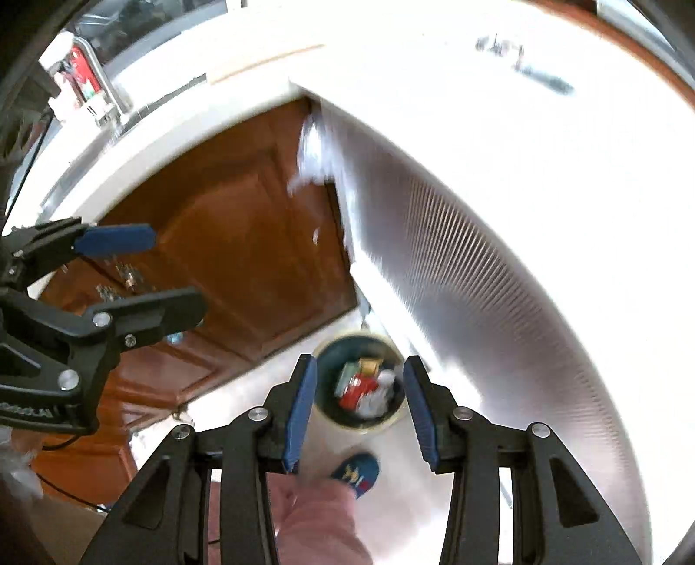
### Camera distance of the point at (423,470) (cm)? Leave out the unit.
61.3

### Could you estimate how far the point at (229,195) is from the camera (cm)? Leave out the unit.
31.1

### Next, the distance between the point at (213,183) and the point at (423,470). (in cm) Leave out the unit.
79.9

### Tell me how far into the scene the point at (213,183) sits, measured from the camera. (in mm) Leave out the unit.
281

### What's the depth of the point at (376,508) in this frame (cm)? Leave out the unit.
57.2

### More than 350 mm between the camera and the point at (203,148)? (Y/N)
N

